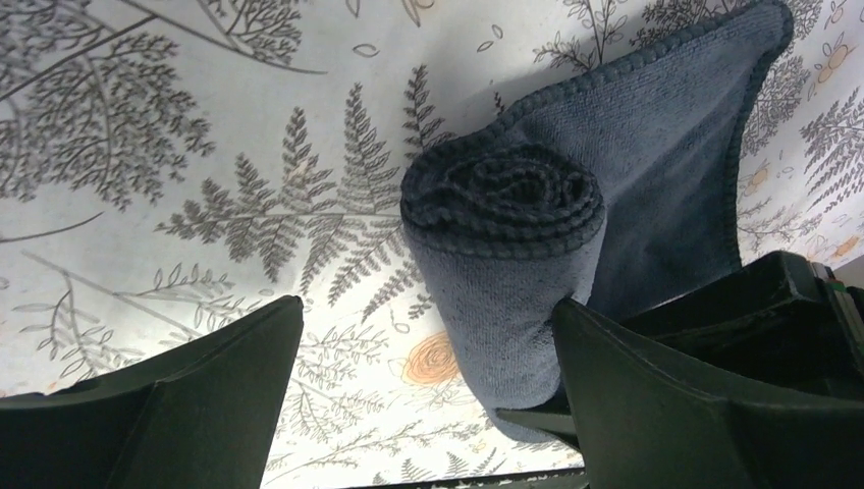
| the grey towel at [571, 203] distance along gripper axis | 1.8 centimeters. |
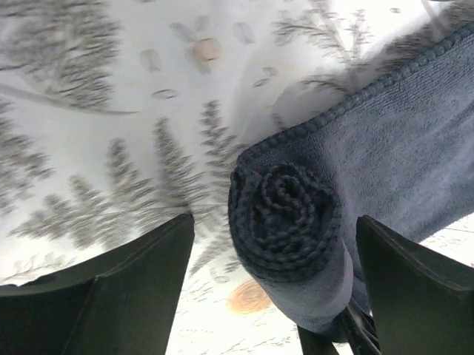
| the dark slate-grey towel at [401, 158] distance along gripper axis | 4.1 centimeters. |
